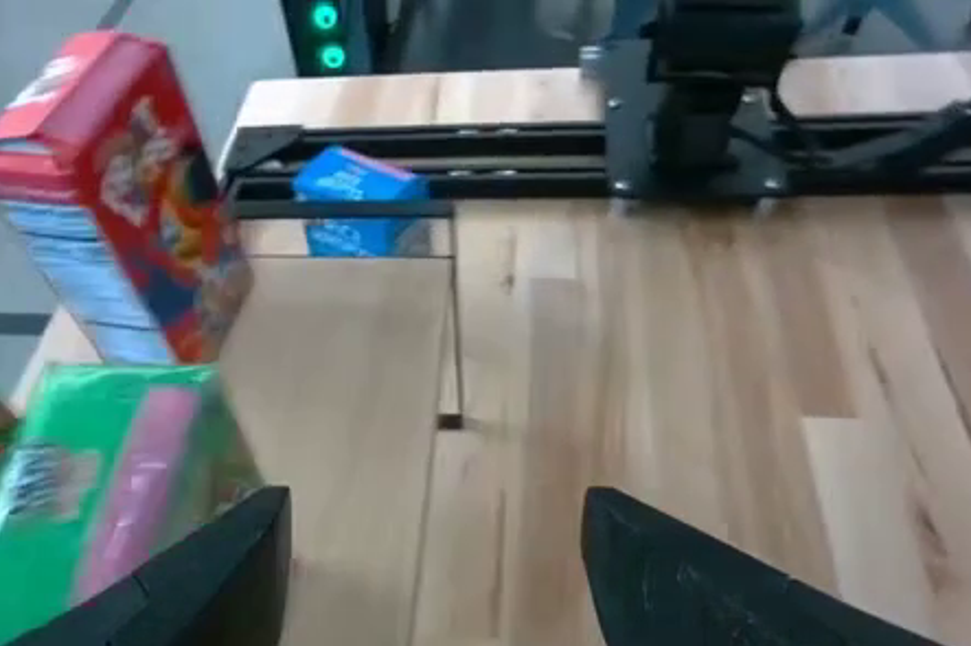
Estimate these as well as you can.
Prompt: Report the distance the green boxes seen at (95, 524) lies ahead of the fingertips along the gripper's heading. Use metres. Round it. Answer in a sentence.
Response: In the gripper's forward direction, the gap from the tips to the green boxes seen at (95, 524) measures 0.03m.

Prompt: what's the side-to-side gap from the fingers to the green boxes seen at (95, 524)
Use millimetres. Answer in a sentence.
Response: For the fingers to line up with the green boxes seen at (95, 524), the hand should shift 67mm to the left.

